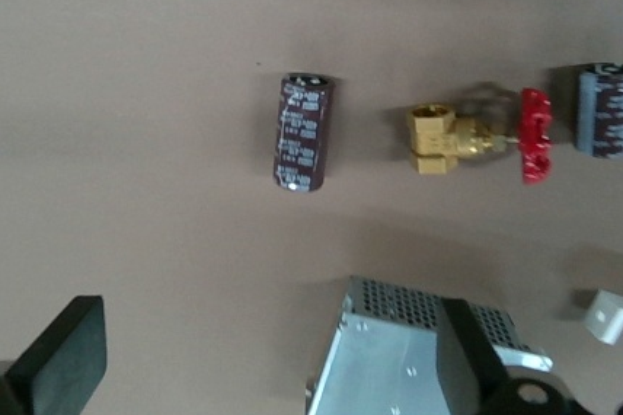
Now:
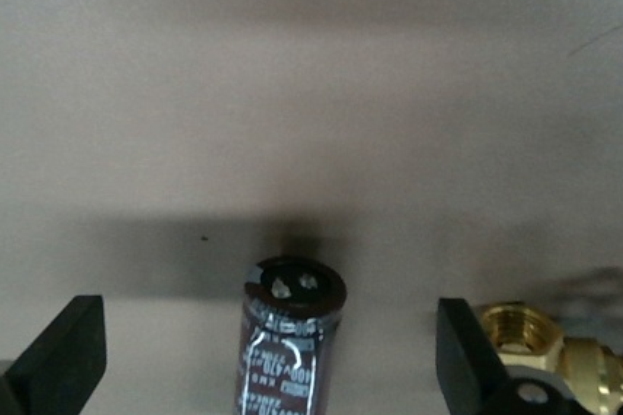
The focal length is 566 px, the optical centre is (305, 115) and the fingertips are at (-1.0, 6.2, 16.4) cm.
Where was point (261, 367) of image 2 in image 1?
[290, 123]
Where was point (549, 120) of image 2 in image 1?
out of view
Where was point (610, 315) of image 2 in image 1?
[489, 111]
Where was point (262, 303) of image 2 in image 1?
[291, 86]
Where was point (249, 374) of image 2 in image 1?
[283, 128]
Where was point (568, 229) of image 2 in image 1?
[461, 59]
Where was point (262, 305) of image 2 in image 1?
[290, 85]
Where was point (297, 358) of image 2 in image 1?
[309, 115]
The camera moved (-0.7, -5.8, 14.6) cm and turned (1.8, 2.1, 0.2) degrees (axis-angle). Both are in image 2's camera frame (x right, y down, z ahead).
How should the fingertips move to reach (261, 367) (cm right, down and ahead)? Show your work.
Same point in image 1: (290, 123)
Lens distortion: small
With the camera's turn undone = (290, 123) rotated by (-1.8, -2.1, -0.2) degrees = (269, 141)
Disparity in y = 141 - 367 = -226 px
Pixels from centre = 141 - 115 = 26 px
Depth = (focal length × move down - pixels from centre × move ahead) / disparity = (566 × (-5.8) - 26 × 14.6) / (-226) = (-3282.8 - 379.6) / (-226) = -3662.4 / (-226) = 16.2 cm
Right of the camera = (x - centre x) × depth / focal length = (261 - 305) × 16.2 / 566 = -1.3 cm
Down from the camera = (y - centre y) × depth / focal length = (367 - 115) × 16.2 / 566 = 7.2 cm
Offset = (right, down, depth) - fingertips = (-1.3, 7.2, 16.2) - (-1.0, 6.2, 16.4) = (-0.3, 1.0, -0.2) cm
Would closing now pinch that exact spot? maybe
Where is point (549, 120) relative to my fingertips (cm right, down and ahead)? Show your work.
Same point in image 1: out of view, so can't triangulate
Estimated depth ≈ 16.6 cm
Right of the camera = (x - centre x) × depth / focal length = (549 - 305) × 16.6 / 566 = 7.2 cm
Down from the camera = (y - centre y) × depth / focal length = (120 - 115) × 16.6 / 566 = 0.1 cm
Offset = (right, down, depth) - fingertips = (7.2, 0.1, 16.6) - (-1.0, 6.2, 16.4) = (8.2, -6.1, 0.2) cm
Would closing now pinch that exact spot? no
